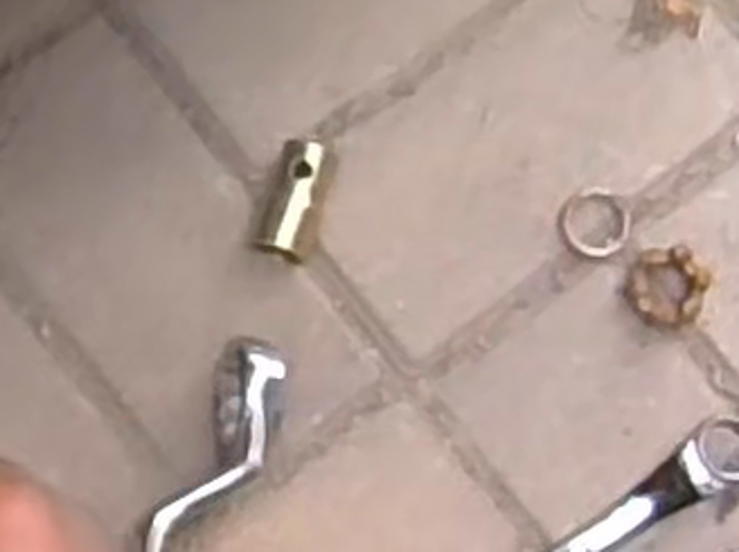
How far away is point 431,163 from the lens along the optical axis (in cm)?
63.5

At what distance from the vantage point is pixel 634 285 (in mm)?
620

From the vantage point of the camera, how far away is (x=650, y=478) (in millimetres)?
598

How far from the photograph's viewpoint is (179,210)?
2.036 ft

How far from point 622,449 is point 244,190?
18.0 cm

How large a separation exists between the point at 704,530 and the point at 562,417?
0.228 feet

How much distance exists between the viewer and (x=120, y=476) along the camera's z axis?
0.592 metres

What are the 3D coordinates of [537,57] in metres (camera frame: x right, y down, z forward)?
(0.068, -0.088, 0.644)

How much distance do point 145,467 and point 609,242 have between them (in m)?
0.203

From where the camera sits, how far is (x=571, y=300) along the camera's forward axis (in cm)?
62.2

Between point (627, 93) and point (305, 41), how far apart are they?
132 millimetres

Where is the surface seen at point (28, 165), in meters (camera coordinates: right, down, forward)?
(-0.134, -0.043, 0.622)

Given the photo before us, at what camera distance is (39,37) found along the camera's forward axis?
2.083ft

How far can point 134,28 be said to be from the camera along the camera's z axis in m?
0.636

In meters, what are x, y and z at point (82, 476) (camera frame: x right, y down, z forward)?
(-0.109, 0.076, 0.594)

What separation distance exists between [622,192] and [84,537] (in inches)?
11.87

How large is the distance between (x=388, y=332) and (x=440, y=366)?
24 mm

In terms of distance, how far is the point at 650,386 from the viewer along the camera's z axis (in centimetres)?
61.7
